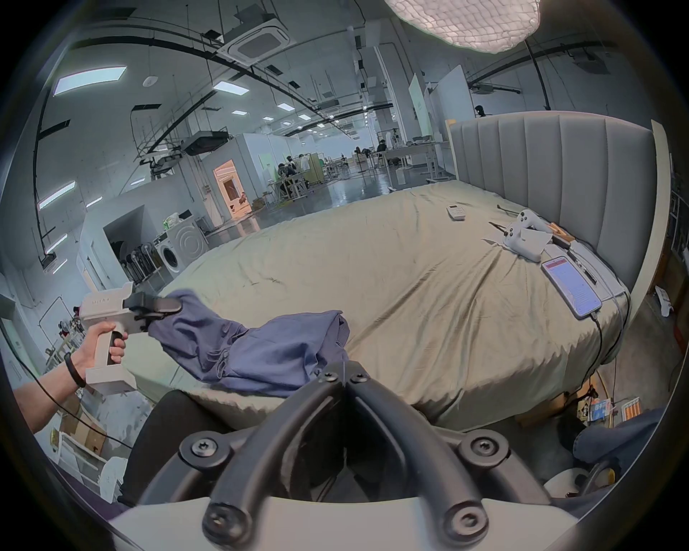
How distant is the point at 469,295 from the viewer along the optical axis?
0.324 meters

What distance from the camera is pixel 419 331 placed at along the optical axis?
30.2 cm

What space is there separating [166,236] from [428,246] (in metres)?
3.173

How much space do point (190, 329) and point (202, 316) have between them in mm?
36

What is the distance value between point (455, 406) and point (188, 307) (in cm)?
46.8

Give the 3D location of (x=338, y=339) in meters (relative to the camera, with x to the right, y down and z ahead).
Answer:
(-0.010, 0.100, 0.308)

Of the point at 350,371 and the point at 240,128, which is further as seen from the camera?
the point at 240,128

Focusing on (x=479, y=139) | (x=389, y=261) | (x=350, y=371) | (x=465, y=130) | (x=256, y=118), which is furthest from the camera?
(x=256, y=118)

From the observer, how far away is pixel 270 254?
2.612 ft

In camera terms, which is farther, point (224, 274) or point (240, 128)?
point (240, 128)

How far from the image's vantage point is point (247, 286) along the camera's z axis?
60.9 centimetres

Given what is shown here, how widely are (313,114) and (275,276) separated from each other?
25.332 ft

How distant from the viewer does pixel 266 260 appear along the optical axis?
0.746 m

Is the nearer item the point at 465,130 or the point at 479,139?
the point at 479,139

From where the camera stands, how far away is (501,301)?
0.941ft

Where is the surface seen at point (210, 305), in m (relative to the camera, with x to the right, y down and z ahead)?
(-0.443, 0.100, 0.577)

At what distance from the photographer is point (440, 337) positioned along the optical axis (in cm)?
28.0

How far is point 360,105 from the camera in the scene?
18.022ft

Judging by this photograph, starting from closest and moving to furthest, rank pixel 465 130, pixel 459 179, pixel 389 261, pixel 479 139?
pixel 389 261 → pixel 479 139 → pixel 465 130 → pixel 459 179

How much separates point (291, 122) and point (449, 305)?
814.9 cm

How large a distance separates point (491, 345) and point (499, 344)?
1.4cm

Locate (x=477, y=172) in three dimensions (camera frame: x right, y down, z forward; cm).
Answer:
(64.8, -50.2, 77.2)

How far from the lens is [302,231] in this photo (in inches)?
36.99
